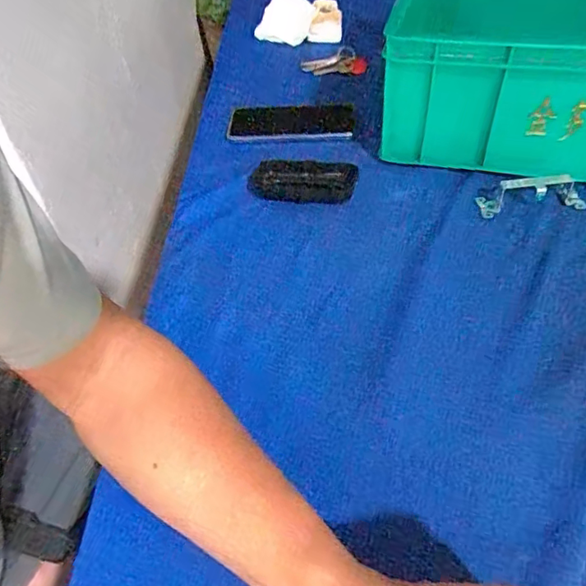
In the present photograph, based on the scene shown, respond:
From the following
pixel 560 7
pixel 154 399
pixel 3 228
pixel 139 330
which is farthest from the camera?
pixel 560 7

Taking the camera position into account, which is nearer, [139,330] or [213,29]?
[139,330]

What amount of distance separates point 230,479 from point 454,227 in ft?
1.172

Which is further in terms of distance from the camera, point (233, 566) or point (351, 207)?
point (351, 207)

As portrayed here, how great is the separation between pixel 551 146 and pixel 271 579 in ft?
1.640

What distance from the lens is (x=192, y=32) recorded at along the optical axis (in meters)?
1.579

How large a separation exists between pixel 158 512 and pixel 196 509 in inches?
1.39

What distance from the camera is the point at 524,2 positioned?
0.799m

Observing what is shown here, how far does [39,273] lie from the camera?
288 mm

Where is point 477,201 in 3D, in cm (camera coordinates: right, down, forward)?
(19.4, -9.7, 54.5)

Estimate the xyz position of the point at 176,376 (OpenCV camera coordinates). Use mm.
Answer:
(-78, 56, 346)

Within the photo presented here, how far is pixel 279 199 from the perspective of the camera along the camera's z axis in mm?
585

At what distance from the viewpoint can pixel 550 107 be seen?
1.655ft

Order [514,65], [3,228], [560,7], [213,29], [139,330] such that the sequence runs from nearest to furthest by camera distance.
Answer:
[3,228]
[139,330]
[514,65]
[560,7]
[213,29]

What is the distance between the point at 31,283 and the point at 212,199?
0.347m

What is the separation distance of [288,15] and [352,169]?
44.2 cm

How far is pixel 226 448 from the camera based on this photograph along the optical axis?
1.038ft

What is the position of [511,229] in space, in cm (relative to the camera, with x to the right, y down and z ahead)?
(22.1, -6.4, 52.2)

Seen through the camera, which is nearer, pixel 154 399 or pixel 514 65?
pixel 154 399

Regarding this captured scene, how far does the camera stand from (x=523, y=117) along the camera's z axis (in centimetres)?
52.6

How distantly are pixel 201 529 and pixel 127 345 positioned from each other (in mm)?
126

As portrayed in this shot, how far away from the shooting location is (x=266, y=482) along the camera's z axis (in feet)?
0.989

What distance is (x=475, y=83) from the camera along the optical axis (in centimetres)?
51.9
